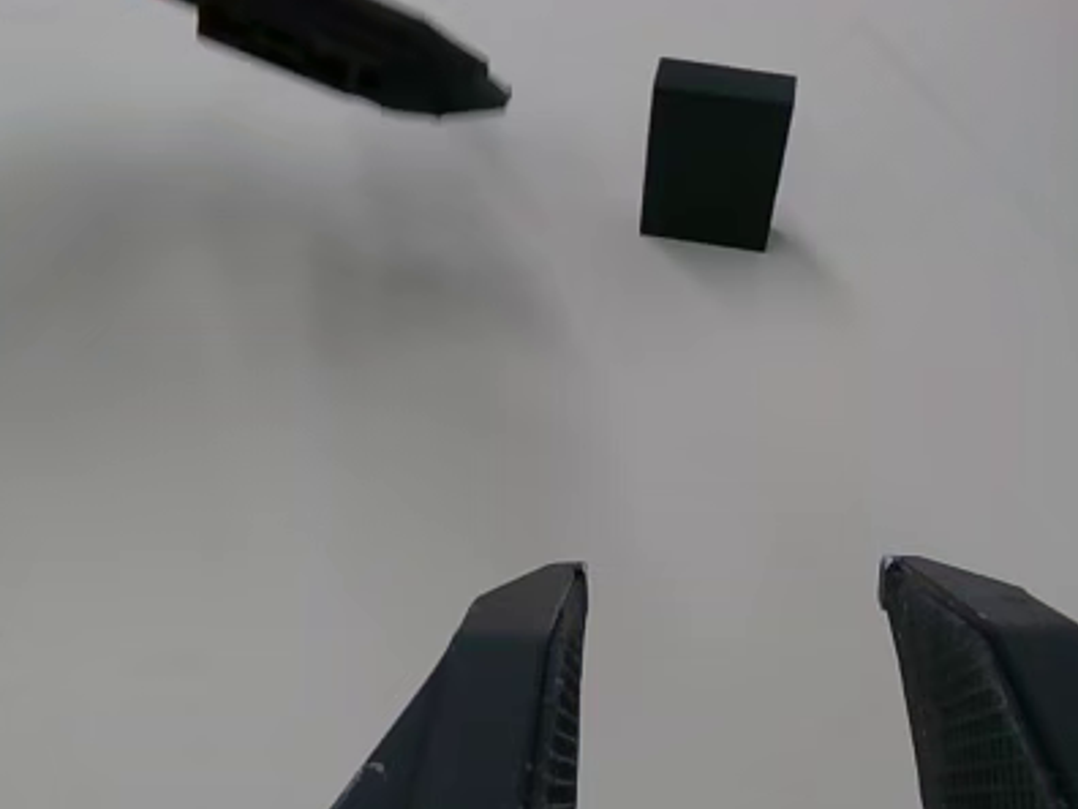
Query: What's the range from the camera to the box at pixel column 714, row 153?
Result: About 13.3 in.
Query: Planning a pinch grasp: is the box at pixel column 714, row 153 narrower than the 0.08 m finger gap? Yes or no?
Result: Yes.
